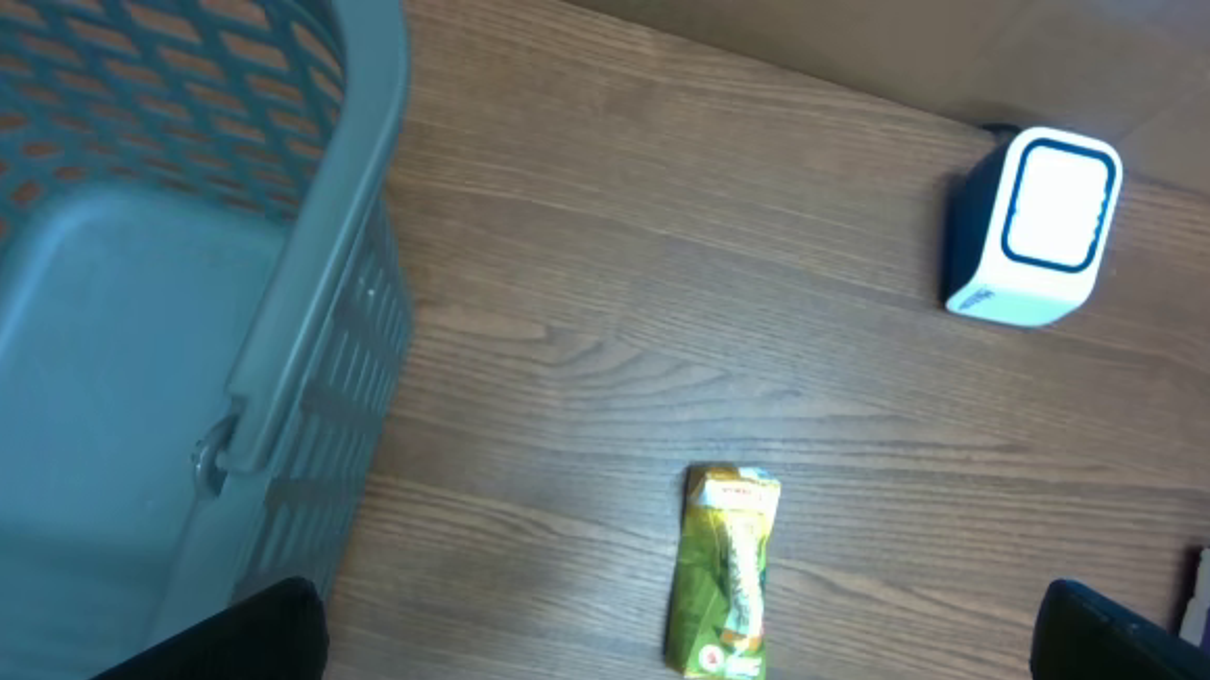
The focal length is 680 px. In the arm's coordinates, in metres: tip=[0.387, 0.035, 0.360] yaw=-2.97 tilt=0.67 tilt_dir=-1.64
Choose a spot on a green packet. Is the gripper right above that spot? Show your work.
Green packet: pixel (714, 643)
Spot straight below the gripper: (564, 533)
Offset right in the picture ≈ 0.091 m
Offset up in the picture ≈ -0.065 m
Picture right, in the arm's axes = (cos(yaw), sin(yaw)) = (cos(-2.97), sin(-2.97)) = (-0.985, -0.171)
Picture up, in the arm's axes = (-sin(yaw), cos(yaw)) = (0.171, -0.985)
Move = offset right × picture right + offset up × picture up = 0.091 × (-0.985, -0.171) + (-0.065) × (0.171, -0.985) = (-0.101, 0.048) m
Target = tip + move = (0.387, 0.035) + (-0.101, 0.048) = (0.286, 0.083) m
Distance to move = √((-0.101)² + 0.048²) = 0.112 m
Lined up (within 0.02 m)? 0.112 ≥ 0.02, so no
